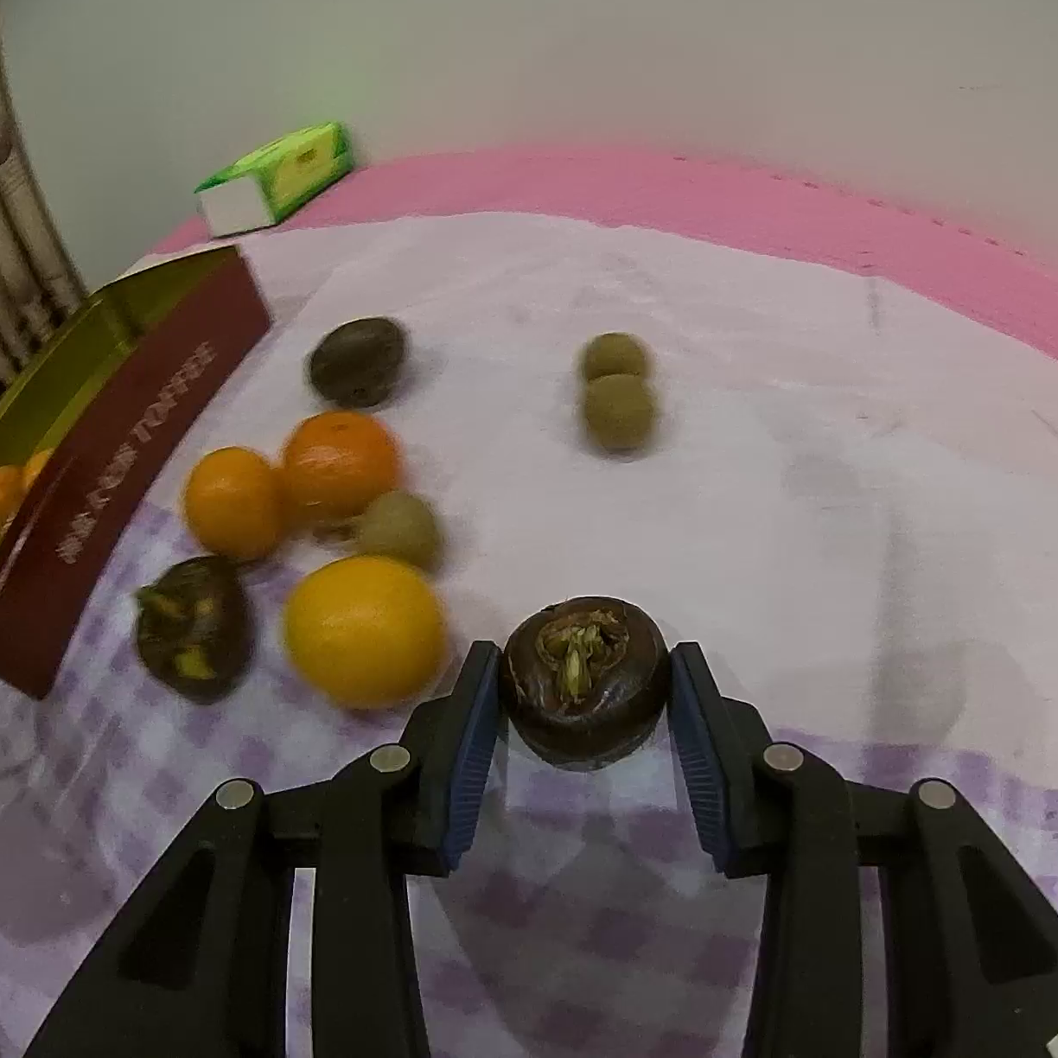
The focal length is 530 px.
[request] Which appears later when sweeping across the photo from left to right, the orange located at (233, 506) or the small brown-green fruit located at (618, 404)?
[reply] the small brown-green fruit
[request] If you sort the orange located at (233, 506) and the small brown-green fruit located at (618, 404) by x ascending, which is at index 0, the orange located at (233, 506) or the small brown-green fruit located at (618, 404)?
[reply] the orange
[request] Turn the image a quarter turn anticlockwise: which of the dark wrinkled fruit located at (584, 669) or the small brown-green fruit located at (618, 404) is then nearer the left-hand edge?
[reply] the small brown-green fruit
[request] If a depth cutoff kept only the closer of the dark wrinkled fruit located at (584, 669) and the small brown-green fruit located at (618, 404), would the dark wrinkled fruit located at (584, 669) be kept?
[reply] yes
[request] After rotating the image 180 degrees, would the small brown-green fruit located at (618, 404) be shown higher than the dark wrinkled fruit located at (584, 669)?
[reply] no
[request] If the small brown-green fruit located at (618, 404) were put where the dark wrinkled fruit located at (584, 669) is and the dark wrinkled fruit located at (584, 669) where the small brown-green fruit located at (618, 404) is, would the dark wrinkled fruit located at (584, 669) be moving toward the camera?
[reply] no
